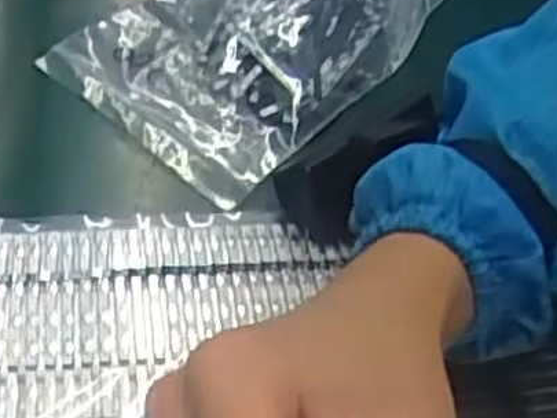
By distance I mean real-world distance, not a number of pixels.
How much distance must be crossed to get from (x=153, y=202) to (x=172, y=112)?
0.170 ft

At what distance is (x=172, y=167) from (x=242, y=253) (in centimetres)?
5.6

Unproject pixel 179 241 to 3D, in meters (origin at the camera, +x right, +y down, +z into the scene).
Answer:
(-0.040, 0.013, 0.375)

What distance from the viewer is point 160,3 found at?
18.57 inches

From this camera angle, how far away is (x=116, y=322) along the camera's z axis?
13.60 inches

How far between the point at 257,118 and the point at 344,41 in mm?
66

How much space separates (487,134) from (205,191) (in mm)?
120

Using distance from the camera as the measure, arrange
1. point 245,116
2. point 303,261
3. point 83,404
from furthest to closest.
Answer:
1. point 245,116
2. point 303,261
3. point 83,404

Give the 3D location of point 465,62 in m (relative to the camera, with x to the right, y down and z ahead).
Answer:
(0.077, -0.061, 0.394)

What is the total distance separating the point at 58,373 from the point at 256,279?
3.31 inches

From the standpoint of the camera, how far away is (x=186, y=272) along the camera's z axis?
1.194ft

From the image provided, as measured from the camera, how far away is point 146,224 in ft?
1.241

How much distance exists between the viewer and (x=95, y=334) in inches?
13.44

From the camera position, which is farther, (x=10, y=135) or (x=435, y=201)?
(x=10, y=135)

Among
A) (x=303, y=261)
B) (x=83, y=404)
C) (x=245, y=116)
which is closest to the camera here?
(x=83, y=404)

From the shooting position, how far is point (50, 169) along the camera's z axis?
397 millimetres

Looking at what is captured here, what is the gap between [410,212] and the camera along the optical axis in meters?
0.323

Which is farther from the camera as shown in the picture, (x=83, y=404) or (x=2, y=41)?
(x=2, y=41)

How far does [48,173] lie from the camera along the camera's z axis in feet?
1.296

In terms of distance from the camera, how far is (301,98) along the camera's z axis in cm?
42.2

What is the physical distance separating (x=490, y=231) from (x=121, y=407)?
0.454ft

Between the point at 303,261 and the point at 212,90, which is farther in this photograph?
the point at 212,90

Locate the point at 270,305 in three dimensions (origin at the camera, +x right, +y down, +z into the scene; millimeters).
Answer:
(-3, 37, 363)
